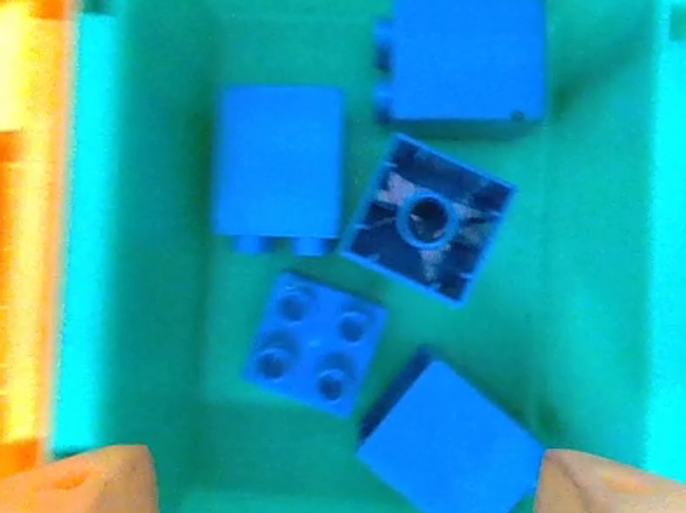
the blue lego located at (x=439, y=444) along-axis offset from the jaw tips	60 mm
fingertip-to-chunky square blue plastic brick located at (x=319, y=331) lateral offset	7 mm to the left
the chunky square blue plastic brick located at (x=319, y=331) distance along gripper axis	83 mm
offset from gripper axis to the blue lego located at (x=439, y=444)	23 mm to the right / 50 mm down
